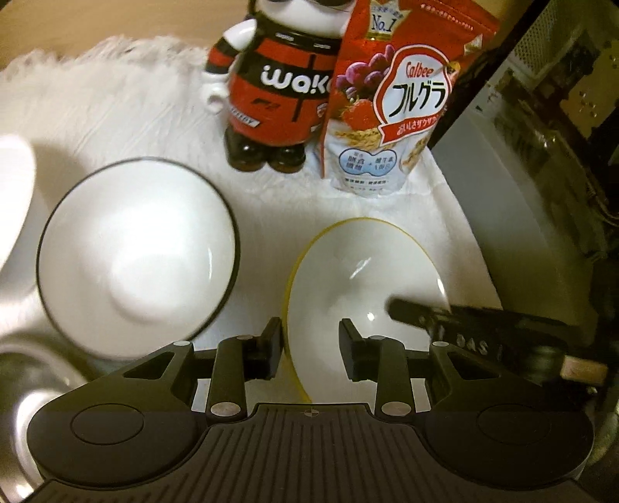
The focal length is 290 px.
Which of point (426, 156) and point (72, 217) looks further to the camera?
point (426, 156)

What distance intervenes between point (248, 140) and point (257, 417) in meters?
0.272

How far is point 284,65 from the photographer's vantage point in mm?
184

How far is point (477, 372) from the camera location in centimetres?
7.3

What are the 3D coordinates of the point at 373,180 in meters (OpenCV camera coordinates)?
(0.065, -0.077, 0.290)

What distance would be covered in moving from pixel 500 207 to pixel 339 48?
9.75 inches

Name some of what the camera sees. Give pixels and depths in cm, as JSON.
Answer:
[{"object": "dark-rimmed bowl", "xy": [135, 252], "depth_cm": 21.4}]

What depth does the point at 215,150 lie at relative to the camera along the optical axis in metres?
0.289

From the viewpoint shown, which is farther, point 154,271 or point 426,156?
point 426,156

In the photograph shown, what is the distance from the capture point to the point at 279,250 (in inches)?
10.32

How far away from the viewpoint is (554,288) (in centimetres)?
22.2

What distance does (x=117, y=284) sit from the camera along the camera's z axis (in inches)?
7.79

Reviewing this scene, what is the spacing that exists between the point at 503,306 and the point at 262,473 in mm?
332

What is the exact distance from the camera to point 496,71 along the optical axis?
253 mm

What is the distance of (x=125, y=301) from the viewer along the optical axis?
0.640ft

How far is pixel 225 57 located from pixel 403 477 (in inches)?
10.08

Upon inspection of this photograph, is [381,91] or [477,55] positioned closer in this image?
[381,91]

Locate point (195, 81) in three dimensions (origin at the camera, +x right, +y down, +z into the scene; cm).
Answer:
(-12.7, -19.1, 26.1)
